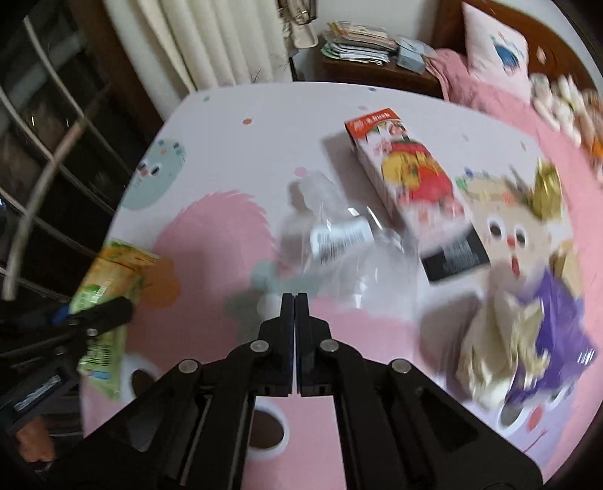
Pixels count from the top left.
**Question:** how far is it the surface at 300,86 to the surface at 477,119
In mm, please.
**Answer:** 283 mm

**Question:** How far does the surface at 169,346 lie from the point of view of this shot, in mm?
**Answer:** 160 mm

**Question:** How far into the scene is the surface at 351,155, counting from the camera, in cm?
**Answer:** 22.4 cm

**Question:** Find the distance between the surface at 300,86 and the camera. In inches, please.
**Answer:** 11.5 in

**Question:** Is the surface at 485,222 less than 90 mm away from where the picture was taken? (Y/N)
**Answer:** N

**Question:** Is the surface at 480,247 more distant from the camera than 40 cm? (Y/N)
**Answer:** N

